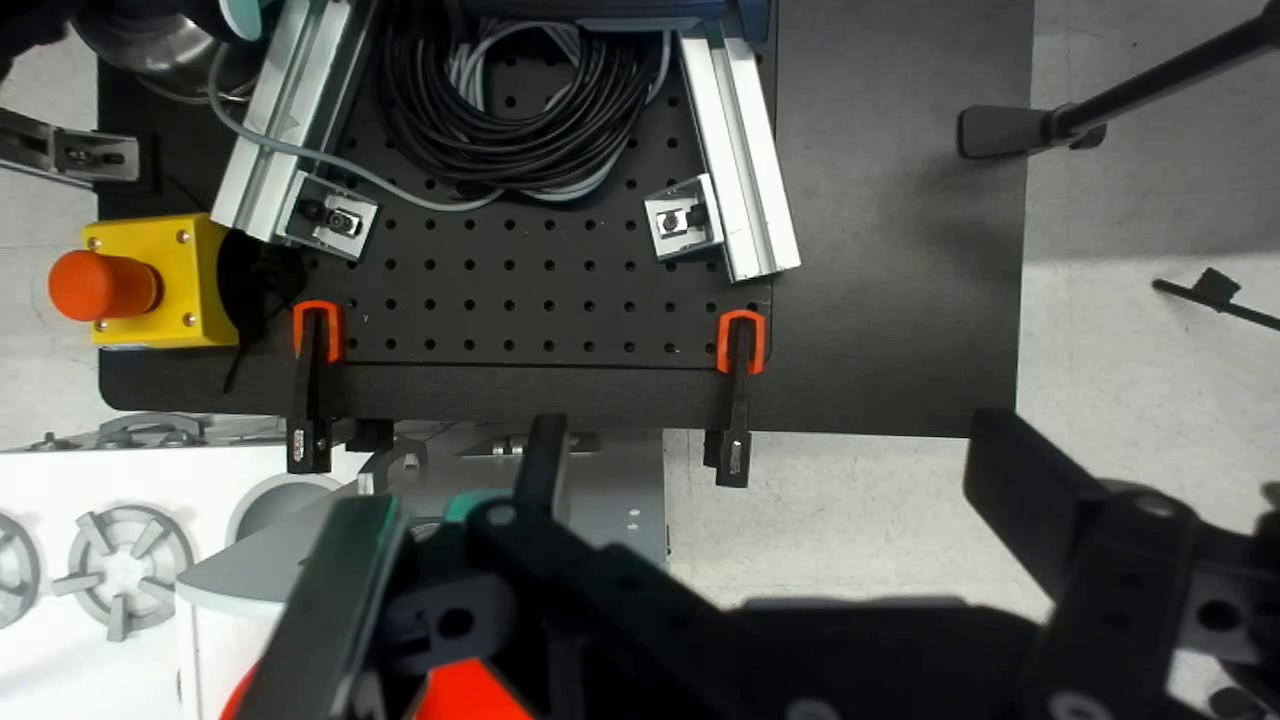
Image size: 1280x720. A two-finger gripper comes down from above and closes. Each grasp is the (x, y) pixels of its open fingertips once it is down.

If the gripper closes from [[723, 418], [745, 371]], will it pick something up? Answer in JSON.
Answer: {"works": false, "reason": "too_narrow"}

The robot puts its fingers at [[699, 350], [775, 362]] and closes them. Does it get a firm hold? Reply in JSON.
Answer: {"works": true}

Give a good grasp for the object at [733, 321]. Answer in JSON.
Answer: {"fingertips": [[708, 394], [760, 395]]}

